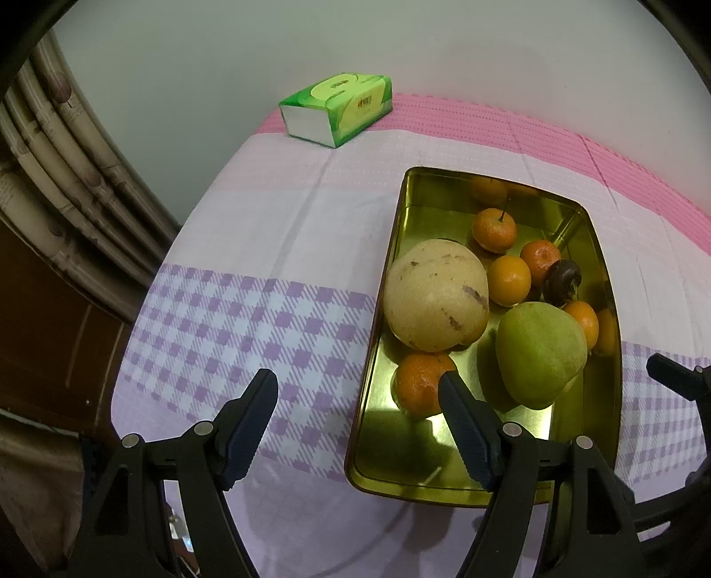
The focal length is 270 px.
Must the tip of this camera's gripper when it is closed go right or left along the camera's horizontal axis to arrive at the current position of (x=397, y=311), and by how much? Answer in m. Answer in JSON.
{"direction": "right", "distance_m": 0.021}

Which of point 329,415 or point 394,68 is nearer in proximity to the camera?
point 329,415

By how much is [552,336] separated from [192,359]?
0.260 meters

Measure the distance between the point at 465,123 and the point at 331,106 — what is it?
0.641ft

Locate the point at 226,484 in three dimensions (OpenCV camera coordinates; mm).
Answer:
(-36, 51, 57)

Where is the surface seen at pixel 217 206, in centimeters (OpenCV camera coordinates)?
(-16.5, -11.2, 27.9)

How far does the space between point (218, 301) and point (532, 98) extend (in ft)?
1.738

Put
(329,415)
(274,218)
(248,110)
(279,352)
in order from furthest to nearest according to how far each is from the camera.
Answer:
(248,110) > (274,218) > (279,352) > (329,415)

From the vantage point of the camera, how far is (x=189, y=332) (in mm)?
211

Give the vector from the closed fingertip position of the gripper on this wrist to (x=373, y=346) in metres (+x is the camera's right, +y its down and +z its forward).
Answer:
(0.009, -0.010, 0.017)

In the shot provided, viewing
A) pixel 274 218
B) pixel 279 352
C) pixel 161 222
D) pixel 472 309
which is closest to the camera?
pixel 472 309

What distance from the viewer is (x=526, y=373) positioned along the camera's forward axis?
122mm

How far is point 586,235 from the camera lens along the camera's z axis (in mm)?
168

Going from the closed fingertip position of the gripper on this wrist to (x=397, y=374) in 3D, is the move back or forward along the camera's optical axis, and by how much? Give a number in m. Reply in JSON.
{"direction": "forward", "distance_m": 0.023}

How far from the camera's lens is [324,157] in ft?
0.957

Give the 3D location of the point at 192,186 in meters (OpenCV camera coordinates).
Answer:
(-0.508, -0.354, 0.681)

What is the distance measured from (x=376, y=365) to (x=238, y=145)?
1.996 feet

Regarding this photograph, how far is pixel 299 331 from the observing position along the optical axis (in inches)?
7.82

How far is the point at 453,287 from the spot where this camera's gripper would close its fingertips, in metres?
0.062

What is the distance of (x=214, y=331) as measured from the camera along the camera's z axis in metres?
0.208

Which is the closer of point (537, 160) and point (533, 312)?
point (533, 312)

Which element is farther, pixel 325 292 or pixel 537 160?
pixel 537 160

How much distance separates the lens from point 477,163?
0.265 m

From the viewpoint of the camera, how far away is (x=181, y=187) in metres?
0.692

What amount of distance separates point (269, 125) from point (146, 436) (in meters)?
0.444

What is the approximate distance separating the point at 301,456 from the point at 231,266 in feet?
0.574

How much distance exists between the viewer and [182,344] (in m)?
0.206
